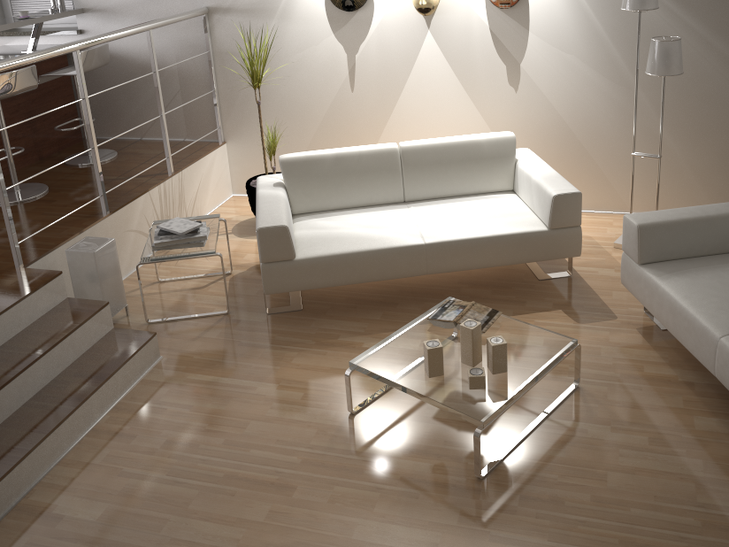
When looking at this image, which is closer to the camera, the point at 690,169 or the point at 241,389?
the point at 241,389

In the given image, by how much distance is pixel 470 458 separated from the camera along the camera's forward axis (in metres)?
3.21

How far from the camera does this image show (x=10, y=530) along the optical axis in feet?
9.97

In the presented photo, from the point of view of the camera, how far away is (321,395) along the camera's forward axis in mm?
3667

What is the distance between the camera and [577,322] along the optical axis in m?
4.08

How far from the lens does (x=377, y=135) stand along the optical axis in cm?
563

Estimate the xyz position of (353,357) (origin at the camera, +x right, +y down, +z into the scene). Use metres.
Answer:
(-0.05, 0.41, 3.94)

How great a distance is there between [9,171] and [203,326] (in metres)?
1.92

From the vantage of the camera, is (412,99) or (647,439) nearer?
(647,439)

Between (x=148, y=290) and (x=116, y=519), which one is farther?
(x=148, y=290)

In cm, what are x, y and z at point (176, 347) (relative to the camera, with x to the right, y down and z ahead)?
(-98, 38, 415)

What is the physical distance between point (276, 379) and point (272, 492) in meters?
0.77

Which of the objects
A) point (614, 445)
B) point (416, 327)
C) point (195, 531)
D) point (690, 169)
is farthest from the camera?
point (690, 169)

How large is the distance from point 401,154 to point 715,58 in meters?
2.08

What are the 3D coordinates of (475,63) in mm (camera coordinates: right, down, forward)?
(762, -1436, 5172)

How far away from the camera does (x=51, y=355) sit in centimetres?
364

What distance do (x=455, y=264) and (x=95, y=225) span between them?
2139 millimetres

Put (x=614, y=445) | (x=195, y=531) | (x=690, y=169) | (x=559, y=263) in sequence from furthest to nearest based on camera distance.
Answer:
(x=690, y=169)
(x=559, y=263)
(x=614, y=445)
(x=195, y=531)

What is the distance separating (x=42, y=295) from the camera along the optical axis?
390 centimetres

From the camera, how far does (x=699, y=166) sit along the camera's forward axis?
5036 millimetres

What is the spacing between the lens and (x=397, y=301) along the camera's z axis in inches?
174

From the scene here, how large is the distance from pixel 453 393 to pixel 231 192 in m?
3.53

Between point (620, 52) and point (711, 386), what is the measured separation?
2.34m
